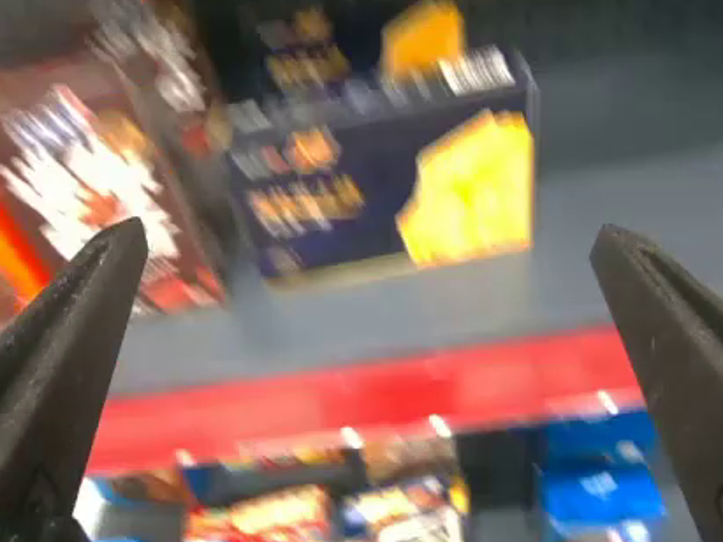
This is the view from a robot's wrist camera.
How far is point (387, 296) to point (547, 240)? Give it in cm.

9.8

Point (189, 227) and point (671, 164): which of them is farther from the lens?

point (671, 164)

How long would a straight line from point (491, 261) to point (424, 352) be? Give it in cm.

7.1

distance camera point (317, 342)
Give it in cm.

30.0

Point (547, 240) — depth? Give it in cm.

33.4

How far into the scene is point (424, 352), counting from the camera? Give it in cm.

29.2

